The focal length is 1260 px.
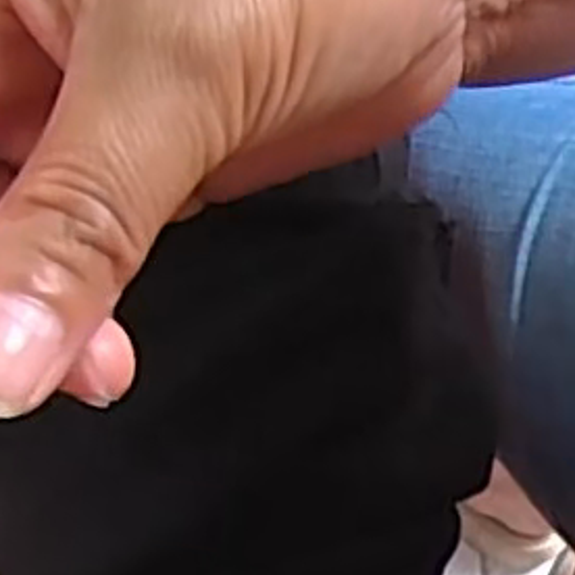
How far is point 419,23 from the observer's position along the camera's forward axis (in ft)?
0.616

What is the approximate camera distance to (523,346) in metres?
0.475

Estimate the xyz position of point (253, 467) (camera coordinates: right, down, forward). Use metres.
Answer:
(-0.008, 0.041, 0.293)

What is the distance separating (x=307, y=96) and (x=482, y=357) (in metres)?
0.349

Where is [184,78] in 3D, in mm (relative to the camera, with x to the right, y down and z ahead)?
(-14, -28, 168)

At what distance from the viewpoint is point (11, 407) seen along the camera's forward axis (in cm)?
16.1

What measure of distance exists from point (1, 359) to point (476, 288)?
0.362m

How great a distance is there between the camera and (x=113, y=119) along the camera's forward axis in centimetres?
17.0

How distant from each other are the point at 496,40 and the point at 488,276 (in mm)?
290

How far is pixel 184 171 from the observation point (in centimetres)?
17.2

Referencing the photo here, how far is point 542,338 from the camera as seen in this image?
468 mm

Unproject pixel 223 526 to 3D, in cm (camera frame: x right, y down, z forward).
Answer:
(-1.4, 5.3, 28.6)

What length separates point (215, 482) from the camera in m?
0.289

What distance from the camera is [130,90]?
0.170 m

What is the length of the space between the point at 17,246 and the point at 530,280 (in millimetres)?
337

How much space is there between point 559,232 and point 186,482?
0.771 feet

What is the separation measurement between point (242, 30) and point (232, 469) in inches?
5.66

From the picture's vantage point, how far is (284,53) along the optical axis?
0.566ft
